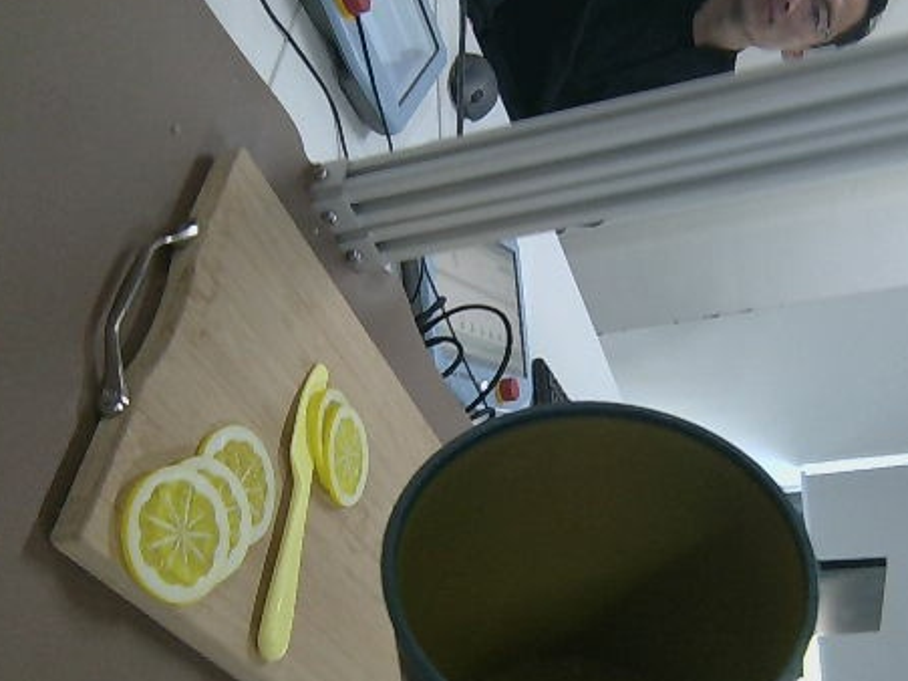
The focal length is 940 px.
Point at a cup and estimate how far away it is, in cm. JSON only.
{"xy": [598, 579], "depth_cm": 22.6}
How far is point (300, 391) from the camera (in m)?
0.52
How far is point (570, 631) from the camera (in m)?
0.24
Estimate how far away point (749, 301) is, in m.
2.47
